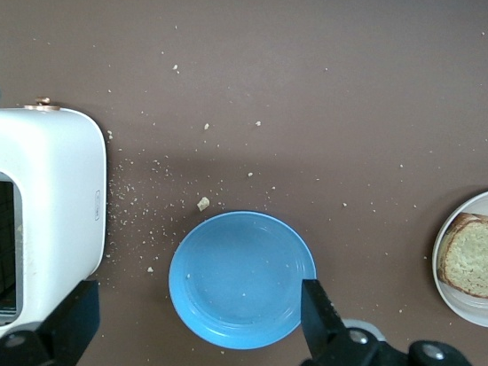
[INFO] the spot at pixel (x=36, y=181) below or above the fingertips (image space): above
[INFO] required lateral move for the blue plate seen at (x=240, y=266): right
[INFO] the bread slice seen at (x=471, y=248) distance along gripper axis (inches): 10.9
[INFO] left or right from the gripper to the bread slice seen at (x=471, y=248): right
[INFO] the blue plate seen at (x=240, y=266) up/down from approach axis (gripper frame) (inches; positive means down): 4.5
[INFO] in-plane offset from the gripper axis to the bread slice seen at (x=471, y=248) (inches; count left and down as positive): [-13.2, 3.2]
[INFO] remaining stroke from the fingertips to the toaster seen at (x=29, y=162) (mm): 141
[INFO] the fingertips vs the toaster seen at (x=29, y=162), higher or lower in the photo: lower
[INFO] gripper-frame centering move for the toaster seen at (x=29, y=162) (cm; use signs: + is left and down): [16.0, -4.5]
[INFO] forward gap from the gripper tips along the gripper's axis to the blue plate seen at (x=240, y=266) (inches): 11.8
